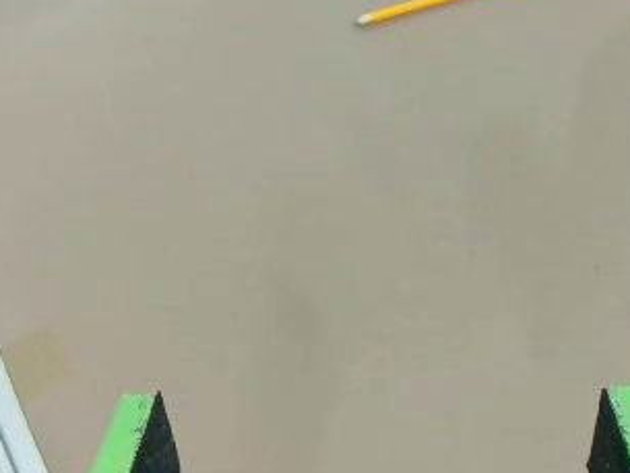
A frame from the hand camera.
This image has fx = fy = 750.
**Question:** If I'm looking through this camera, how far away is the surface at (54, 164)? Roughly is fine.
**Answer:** 54 cm

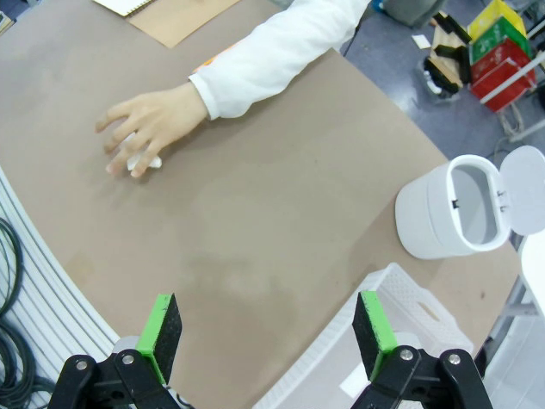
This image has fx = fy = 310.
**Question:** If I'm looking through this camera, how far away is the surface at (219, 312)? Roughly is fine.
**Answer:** 41 cm

